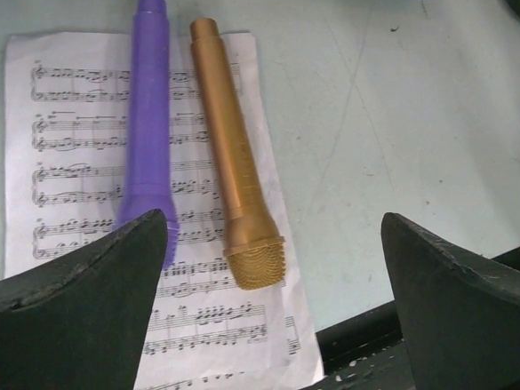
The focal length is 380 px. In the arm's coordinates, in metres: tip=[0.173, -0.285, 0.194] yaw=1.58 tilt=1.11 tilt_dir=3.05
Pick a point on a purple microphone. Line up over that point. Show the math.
Purple microphone: pixel (148, 195)
Going straight down, the gripper lands at: (235, 242)
Offset right in the picture ≈ -0.066 m
Offset up in the picture ≈ 0.034 m
Picture right, in the arm's axes = (cos(yaw), sin(yaw)) = (cos(1.58), sin(1.58)) = (-0.009, 1.000)
Picture up, in the arm's axes = (-sin(yaw), cos(yaw)) = (-1.000, -0.009)
Move = offset right · picture right + offset up · picture up = -0.066 · (-0.009, 1.000) + 0.034 · (-1.000, -0.009) = (-0.033, -0.066) m
Target = tip + move = (0.173, -0.285) + (-0.033, -0.066) = (0.140, -0.351) m
Distance to move = √((-0.033)² + (-0.066)²) = 0.074 m
Lined up to begin with (within 0.02 m)? 0.074 ≥ 0.02, so no
